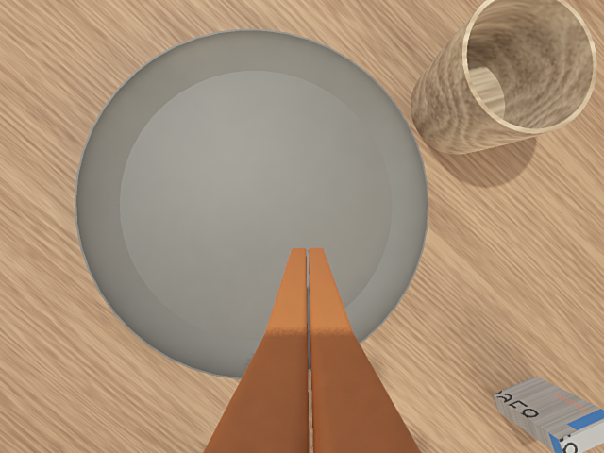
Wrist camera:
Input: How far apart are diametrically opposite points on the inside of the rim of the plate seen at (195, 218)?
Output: 19.3 cm.
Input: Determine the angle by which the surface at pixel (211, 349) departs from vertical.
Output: 58°.
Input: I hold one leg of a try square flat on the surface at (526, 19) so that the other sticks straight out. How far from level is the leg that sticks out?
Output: 3°.
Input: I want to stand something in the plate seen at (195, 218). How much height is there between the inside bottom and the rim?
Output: 1.3 cm.
